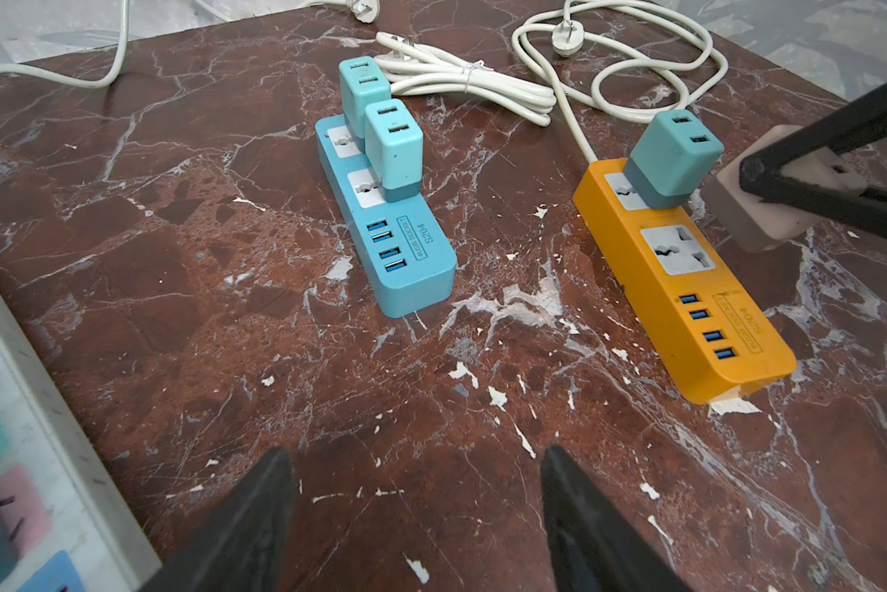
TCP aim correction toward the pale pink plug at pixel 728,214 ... right: 0.164 m, then up: 0.016 m
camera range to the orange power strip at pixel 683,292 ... 0.219 m
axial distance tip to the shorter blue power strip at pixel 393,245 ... 0.144 m
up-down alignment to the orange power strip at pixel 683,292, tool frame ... down: 0.030 m
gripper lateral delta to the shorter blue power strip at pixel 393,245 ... left: 0.014 m
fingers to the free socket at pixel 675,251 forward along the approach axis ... 0.153 m
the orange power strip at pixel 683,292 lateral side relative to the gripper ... right
